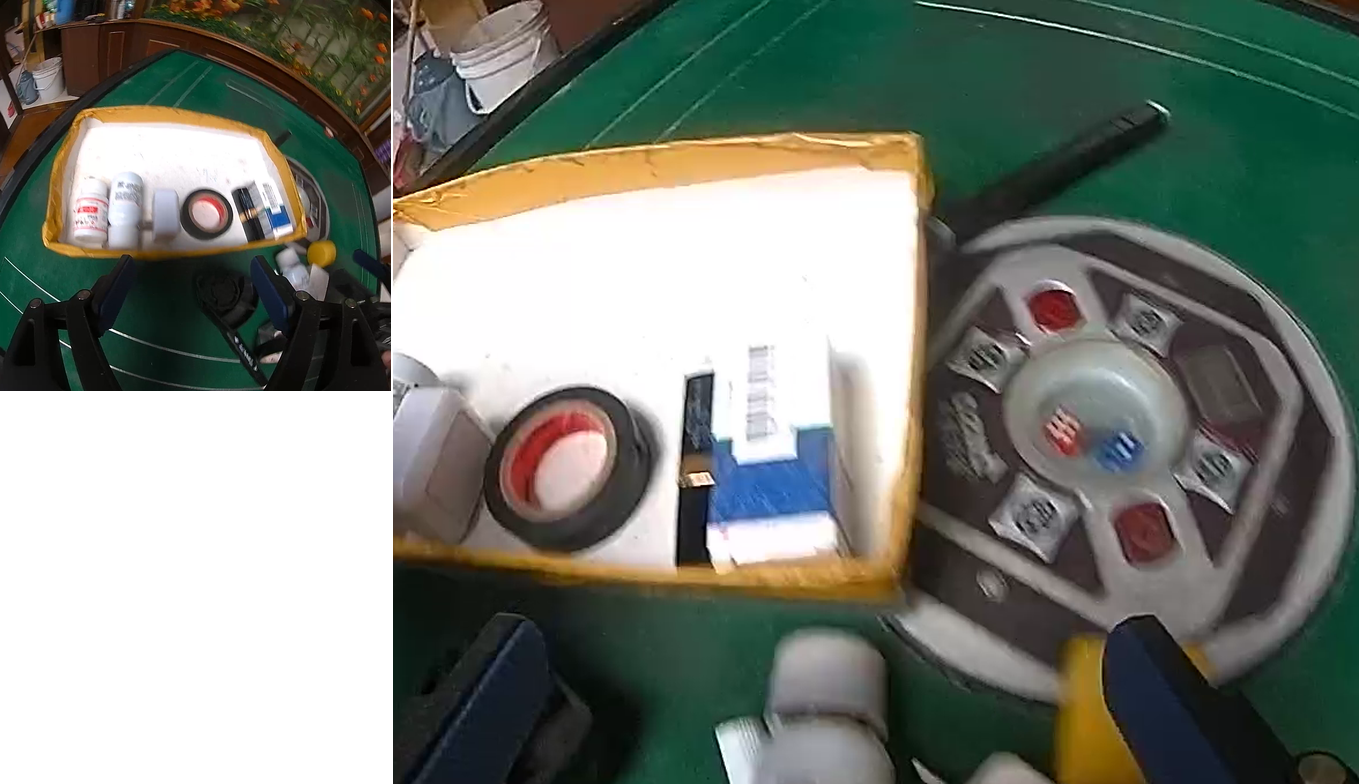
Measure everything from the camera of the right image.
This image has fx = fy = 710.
How far does the blue-white box @ (777, 468) lie from the point of view of this shot? Reply in plain English.
Answer: The blue-white box @ (777, 468) sits about 190 millimeters away.
Need depth of point (796, 127) from the camera. Reply in plain English.
Answer: The camera is 347 millimeters from point (796, 127).
Is point (820, 778) in front of point (472, 588), as seen from the camera?
Answer: yes
Between point (1182, 237) and point (1309, 365), what's closest to the camera? Reply in plain English.
Answer: It looks like point (1309, 365) is nearer.
At what distance from the camera does point (583, 492) appear? Reply in plain English.
Answer: It's 215 millimeters away.
